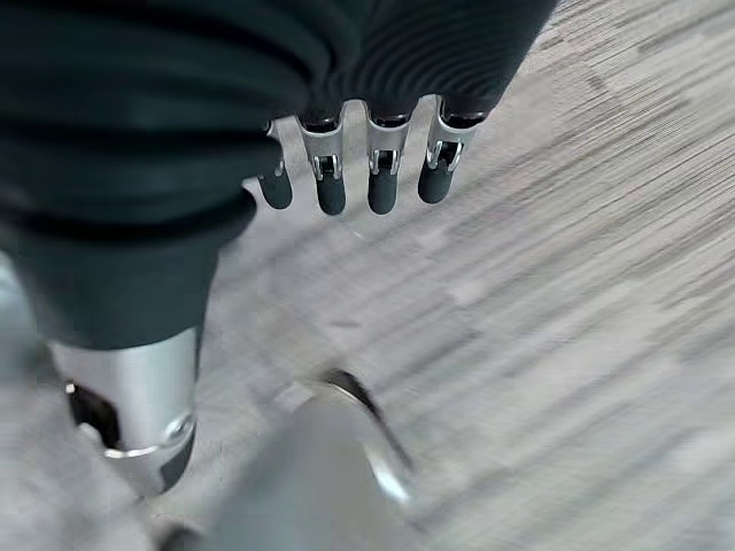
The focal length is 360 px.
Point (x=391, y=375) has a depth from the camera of 559mm.
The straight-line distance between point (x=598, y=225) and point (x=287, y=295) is 506mm.
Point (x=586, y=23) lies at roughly 632mm from the camera.
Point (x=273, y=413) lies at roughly 558mm from the camera.
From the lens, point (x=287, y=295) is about 600mm away.
